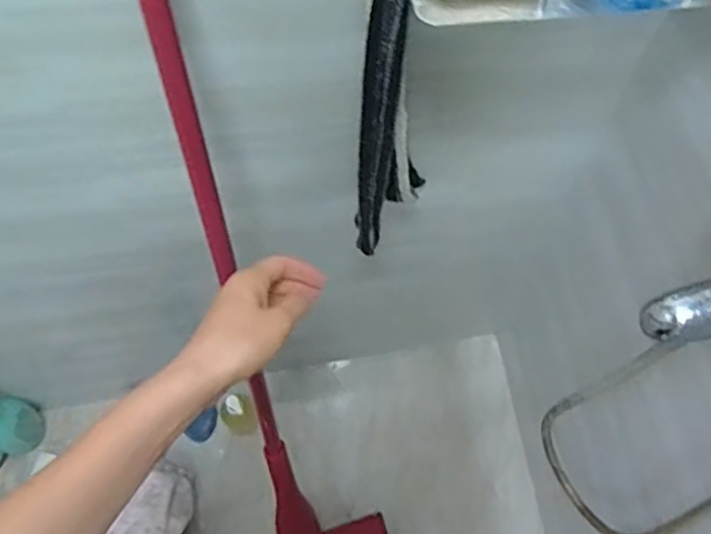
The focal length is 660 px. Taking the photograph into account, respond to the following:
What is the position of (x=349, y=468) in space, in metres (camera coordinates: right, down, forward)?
(-0.002, 0.419, 1.472)

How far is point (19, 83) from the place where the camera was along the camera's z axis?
2.125ft

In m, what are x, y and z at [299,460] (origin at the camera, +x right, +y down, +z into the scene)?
(-0.108, 0.402, 1.484)

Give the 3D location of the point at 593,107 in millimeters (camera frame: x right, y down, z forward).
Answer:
(297, -198, 769)

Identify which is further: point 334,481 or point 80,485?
point 334,481

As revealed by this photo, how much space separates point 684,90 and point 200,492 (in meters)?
1.254

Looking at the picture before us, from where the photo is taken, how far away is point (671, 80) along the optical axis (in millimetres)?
644

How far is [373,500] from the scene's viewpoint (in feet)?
4.769

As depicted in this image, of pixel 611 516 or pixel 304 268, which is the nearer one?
pixel 304 268

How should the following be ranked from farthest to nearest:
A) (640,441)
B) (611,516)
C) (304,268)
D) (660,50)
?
(611,516), (640,441), (660,50), (304,268)

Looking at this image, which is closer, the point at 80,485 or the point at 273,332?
the point at 80,485

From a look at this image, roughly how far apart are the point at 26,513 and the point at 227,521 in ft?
3.839

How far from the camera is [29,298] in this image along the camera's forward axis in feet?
3.935

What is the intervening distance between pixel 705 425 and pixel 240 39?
642 millimetres

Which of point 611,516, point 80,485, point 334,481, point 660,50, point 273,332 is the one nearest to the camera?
point 80,485

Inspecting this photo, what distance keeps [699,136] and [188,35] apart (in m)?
0.513

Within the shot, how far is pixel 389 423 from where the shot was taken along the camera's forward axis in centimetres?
148.4

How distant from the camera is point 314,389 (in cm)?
152.1

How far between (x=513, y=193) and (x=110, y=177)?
22.08 inches

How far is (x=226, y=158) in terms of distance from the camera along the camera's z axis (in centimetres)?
78.6

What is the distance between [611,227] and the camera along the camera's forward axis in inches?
35.11

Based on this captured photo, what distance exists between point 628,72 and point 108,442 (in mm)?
631

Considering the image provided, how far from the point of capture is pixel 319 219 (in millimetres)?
921
